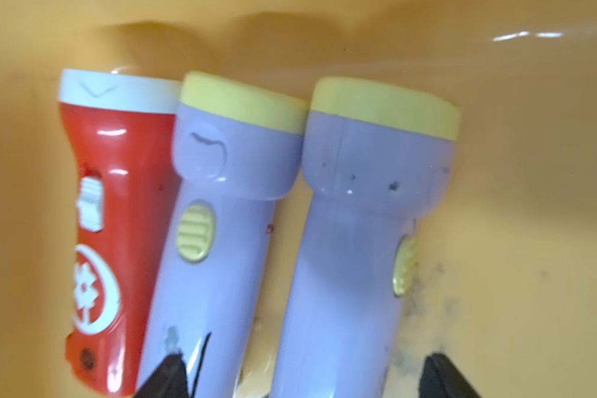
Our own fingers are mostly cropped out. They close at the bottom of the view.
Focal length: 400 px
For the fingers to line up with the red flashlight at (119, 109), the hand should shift 63 millimeters to the left.
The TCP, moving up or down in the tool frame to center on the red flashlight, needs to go 41 millimeters up.
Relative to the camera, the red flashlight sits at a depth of 133 millimeters.
